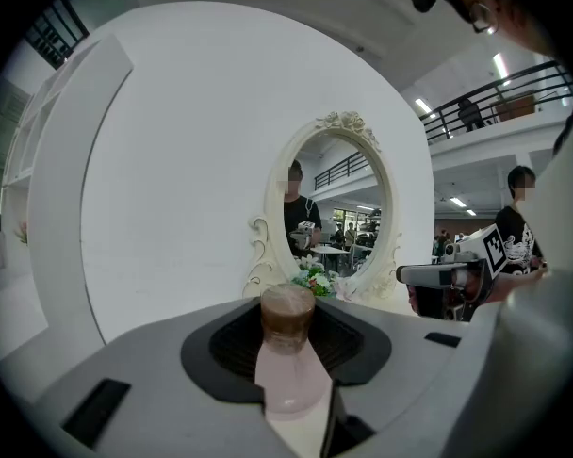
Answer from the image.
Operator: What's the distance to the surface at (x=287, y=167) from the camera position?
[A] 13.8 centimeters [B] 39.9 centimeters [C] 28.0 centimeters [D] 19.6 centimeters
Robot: B
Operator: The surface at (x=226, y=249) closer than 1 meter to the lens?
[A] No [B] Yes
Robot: B
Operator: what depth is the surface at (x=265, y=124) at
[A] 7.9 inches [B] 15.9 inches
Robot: B
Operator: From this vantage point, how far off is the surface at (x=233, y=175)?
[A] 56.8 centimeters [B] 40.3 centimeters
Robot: B
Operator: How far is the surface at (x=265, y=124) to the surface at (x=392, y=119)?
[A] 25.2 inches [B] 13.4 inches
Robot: A
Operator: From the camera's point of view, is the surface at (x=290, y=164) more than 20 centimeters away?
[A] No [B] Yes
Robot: B
